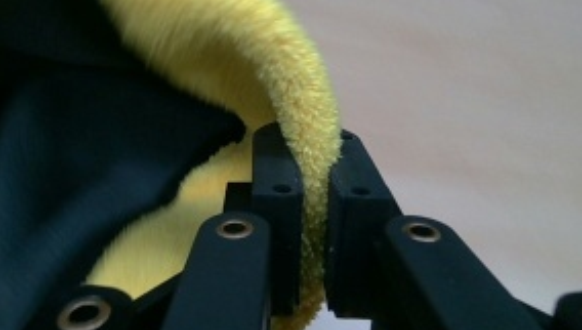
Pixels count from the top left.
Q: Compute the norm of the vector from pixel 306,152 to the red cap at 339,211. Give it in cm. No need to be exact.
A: No red cap in view, so I can't say.
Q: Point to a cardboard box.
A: I don't see a cardboard box.
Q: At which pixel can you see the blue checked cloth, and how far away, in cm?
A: I'd need a view that shows the blue checked cloth, and this one doesn't.
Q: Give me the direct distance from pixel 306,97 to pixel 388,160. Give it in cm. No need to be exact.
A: 16 cm
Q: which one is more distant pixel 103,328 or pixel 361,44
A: Pixel 361,44
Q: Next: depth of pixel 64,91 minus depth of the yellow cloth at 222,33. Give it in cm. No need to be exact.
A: 6 cm
